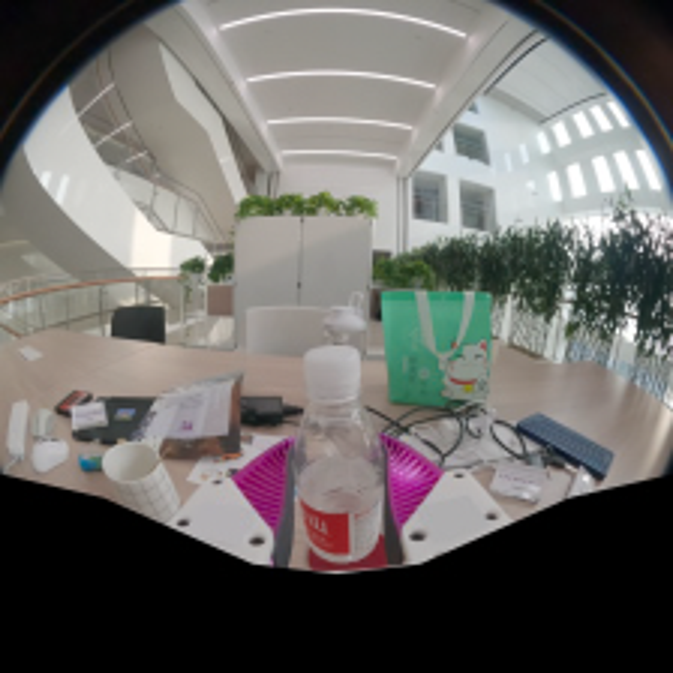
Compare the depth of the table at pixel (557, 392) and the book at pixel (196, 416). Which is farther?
the table
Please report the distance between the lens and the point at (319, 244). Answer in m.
2.681 meters
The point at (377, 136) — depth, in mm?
5873 millimeters
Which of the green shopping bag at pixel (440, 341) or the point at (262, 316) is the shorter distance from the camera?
the green shopping bag at pixel (440, 341)
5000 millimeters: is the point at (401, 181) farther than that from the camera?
yes
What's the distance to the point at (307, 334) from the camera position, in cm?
96.0 centimeters
